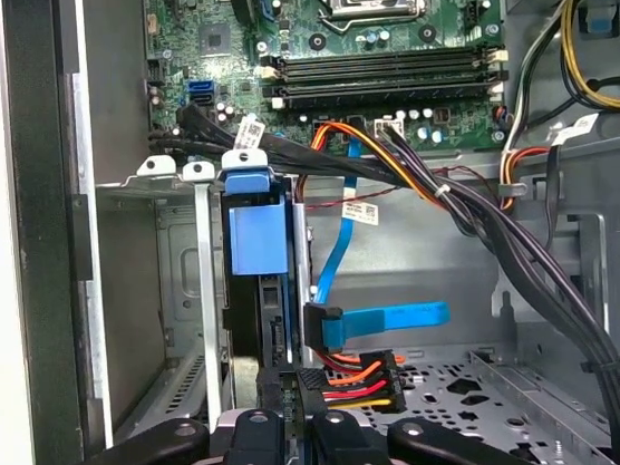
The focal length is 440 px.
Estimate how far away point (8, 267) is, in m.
0.34
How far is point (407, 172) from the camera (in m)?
0.25
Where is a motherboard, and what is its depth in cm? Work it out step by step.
Position in the image: (376, 37)
Endpoints: (146, 47), (502, 47)
Span in pixels = 502 - 146 = 356 px
Actual span ≈ 24.2 cm
Depth = focal length × actual span / span in pixels = 440 × 24.2 / 356 = 29.9 cm
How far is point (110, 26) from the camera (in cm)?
24.7
